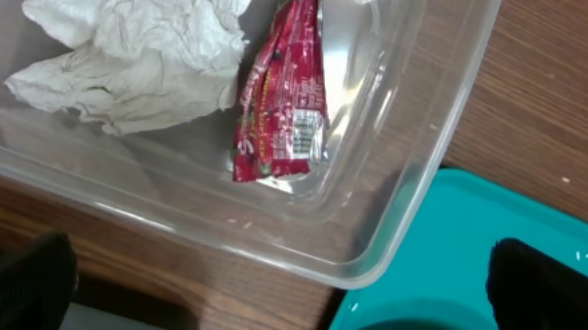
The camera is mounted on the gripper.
Input: Should the hand be moved left or right to match up with the teal tray at pixel (425, 295)?
Output: Going by the photo, right.
Input: fingers to the red snack wrapper at pixel (279, 134) how far
(in inches) A rough figure will do.
Output: 7 inches away.
Input: Is the teal tray at pixel (425, 295) still farther away than 10 inches along the line the tool tip is pointing? Write 1 for yes and 0 for no.
Output: 0
